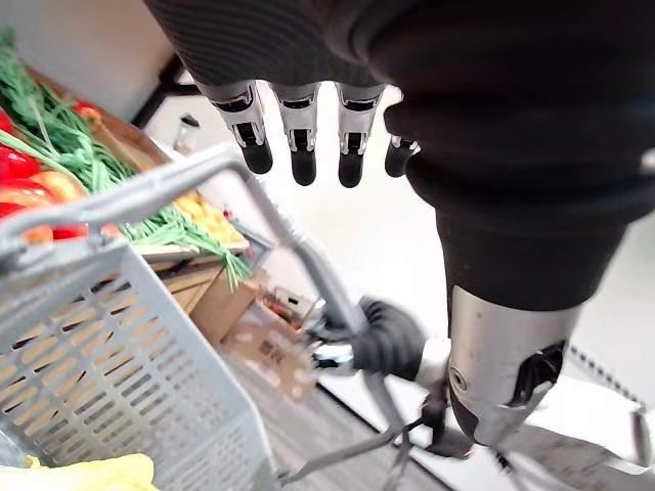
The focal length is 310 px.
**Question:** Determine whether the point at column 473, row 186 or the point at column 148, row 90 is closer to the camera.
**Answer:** the point at column 473, row 186

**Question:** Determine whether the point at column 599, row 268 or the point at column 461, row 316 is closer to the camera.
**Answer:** the point at column 599, row 268

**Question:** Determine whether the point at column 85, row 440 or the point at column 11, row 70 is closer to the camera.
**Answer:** the point at column 85, row 440

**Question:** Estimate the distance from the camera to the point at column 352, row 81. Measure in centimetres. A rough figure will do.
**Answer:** 9cm

